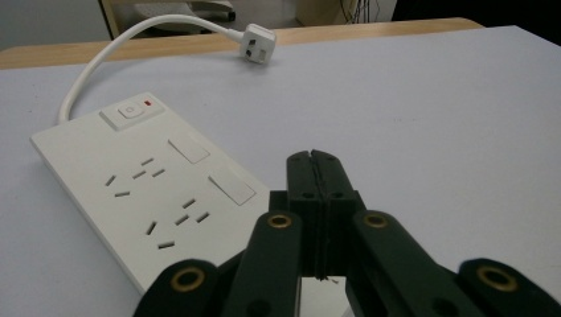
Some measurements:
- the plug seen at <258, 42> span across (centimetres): 3.4
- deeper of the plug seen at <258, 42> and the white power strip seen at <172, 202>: plug
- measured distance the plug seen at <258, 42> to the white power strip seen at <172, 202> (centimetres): 21.2
